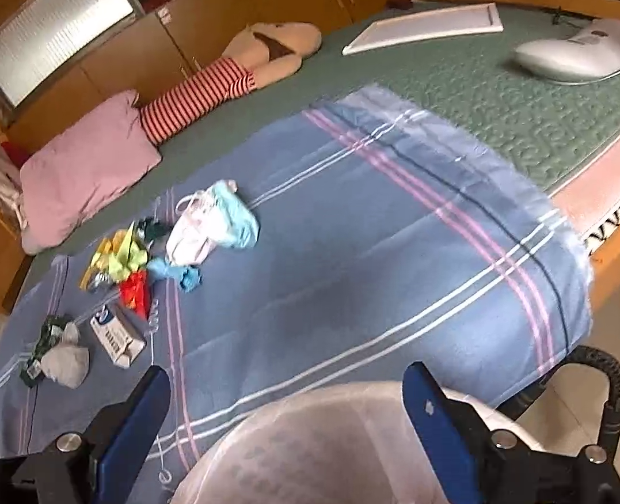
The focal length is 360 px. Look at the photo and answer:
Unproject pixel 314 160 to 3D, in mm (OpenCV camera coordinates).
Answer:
(8, -143, 544)

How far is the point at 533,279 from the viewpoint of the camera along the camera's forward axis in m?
0.27

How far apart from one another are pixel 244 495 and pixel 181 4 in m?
1.60

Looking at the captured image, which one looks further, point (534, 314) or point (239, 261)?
point (239, 261)

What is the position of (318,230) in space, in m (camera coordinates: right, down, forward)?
(0.010, -0.026, 0.419)

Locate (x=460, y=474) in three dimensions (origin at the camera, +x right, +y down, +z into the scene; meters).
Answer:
(0.037, 0.053, 0.068)

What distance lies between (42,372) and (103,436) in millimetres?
564

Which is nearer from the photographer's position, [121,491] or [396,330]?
[121,491]

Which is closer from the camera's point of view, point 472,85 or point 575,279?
point 575,279

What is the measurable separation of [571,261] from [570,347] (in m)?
0.09

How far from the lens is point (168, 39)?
120.8cm

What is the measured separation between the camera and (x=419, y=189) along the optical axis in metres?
0.40

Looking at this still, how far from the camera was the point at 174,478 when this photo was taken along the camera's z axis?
0.858ft

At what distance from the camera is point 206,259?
475mm

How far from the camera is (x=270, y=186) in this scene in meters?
0.54

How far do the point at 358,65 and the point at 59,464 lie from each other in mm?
979

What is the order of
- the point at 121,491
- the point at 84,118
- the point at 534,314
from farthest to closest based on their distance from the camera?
the point at 84,118 → the point at 534,314 → the point at 121,491

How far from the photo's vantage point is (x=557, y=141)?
0.36m

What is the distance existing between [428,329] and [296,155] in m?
0.39

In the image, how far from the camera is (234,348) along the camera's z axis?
0.34 m

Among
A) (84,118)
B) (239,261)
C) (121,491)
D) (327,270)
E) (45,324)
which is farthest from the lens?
(84,118)

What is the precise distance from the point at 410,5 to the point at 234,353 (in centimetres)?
161.1

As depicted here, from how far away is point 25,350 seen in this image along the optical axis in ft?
1.70
